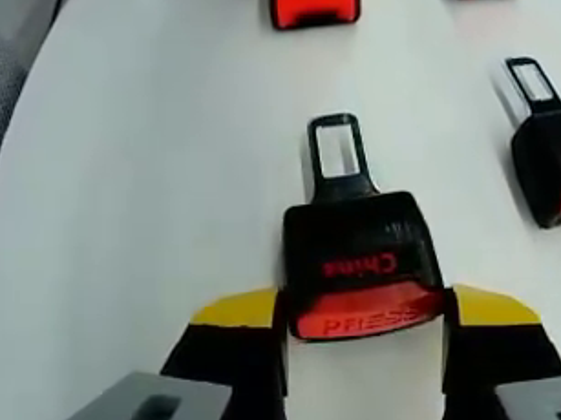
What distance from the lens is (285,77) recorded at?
184 millimetres

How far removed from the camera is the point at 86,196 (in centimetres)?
16.7

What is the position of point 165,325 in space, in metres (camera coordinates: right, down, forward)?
(-0.044, 0.045, 0.139)

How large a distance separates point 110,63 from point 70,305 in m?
0.141

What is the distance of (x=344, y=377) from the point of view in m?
0.124

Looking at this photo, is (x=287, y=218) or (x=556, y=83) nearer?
(x=287, y=218)

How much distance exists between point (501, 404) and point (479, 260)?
8.6 cm

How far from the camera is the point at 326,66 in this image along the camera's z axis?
183 mm

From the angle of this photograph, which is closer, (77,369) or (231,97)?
(77,369)

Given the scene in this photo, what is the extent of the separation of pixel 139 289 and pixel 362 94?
0.132 metres

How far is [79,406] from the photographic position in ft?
0.414

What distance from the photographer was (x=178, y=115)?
18.1 cm

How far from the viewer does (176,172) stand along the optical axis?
0.167m

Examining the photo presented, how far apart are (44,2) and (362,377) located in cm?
36.8

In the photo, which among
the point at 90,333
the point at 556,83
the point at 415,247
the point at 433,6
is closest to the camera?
the point at 415,247

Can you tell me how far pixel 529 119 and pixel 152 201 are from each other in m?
0.163

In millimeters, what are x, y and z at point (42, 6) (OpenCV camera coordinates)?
(-226, -164, 267)

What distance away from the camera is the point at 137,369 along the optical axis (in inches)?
5.20

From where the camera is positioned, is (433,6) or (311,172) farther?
(433,6)

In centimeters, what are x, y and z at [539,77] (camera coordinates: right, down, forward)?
(12.7, -6.1, 15.2)

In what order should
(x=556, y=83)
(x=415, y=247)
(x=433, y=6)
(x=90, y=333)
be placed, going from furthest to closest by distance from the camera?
1. (x=433, y=6)
2. (x=556, y=83)
3. (x=90, y=333)
4. (x=415, y=247)

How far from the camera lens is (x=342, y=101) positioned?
17.3cm

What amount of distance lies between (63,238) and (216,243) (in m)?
0.076
